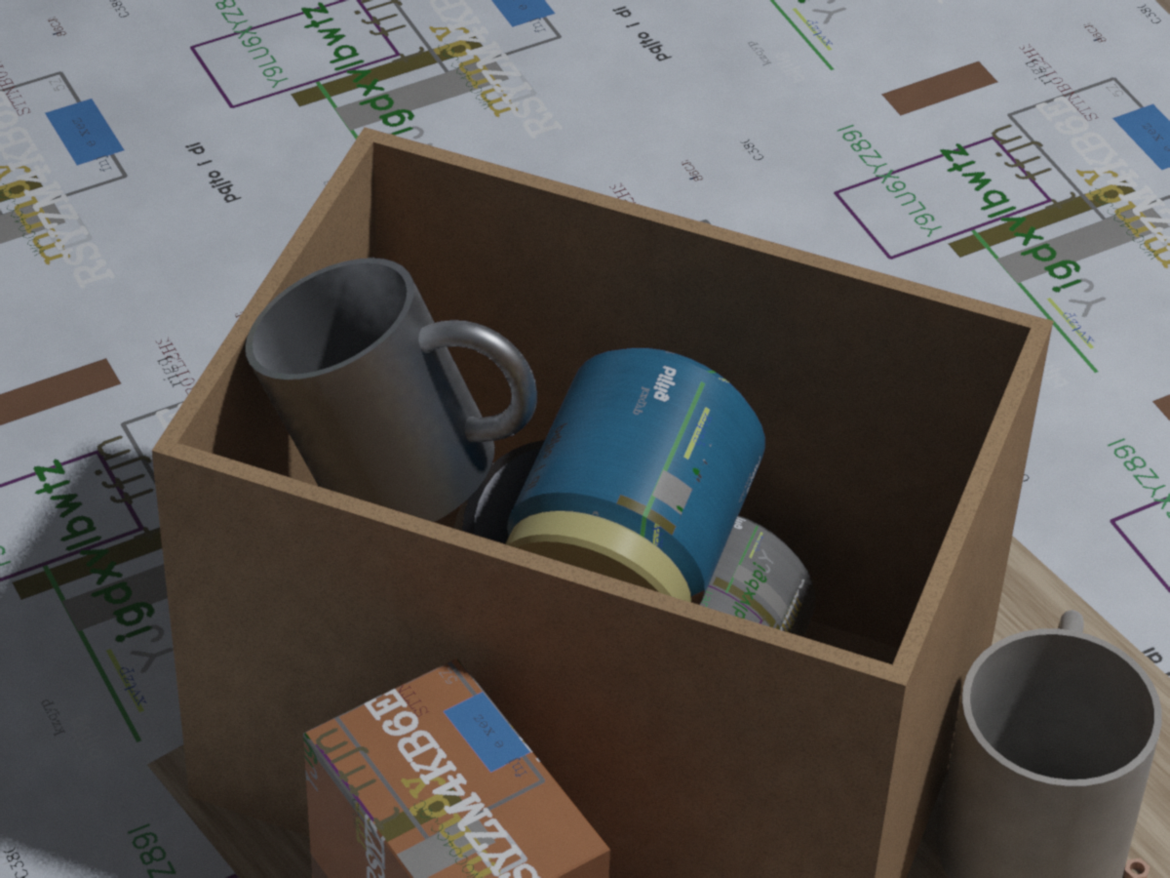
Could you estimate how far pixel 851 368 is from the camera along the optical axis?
131.4cm

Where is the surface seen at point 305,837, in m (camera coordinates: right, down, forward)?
(-0.119, 0.170, 1.351)

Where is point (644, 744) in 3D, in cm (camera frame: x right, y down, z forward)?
(2.3, 11.8, 121.7)

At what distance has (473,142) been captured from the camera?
1655mm

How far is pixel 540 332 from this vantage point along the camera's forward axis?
1.37m

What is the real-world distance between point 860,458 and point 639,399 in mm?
146

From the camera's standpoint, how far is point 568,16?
1.73 m

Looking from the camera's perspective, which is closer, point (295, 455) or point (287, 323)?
point (287, 323)

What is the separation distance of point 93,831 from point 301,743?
0.11 m

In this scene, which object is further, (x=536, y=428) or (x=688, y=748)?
(x=536, y=428)

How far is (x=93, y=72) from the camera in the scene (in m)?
1.69

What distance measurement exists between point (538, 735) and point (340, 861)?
93 millimetres

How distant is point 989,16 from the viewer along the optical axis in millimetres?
1737

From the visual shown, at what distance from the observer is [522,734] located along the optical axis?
1242mm

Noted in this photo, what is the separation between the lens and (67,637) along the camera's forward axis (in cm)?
142.3

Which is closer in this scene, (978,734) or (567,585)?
(567,585)

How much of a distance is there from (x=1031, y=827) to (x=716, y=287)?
25.5 centimetres

